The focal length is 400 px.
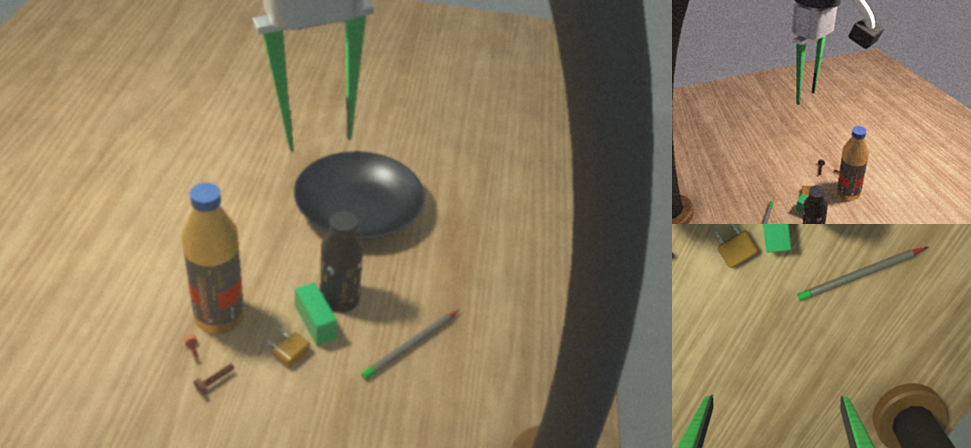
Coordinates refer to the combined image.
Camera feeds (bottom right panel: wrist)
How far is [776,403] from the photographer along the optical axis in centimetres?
49.5

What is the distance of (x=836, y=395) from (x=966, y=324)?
0.174m

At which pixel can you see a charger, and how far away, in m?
[737, 247], 0.394 m

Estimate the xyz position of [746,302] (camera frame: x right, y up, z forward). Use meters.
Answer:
(-0.082, 0.037, 0.436)

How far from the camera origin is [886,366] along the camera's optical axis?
19.50 inches

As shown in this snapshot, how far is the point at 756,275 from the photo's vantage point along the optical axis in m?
0.425

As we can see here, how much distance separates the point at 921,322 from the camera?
1.567 feet

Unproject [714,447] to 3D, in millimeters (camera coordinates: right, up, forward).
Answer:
(-135, -140, 509)

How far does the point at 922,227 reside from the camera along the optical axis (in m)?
0.431

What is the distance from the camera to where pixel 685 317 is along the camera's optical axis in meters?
0.433

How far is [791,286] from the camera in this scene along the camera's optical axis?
0.436m

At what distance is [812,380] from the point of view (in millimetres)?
489

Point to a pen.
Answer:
[859, 273]
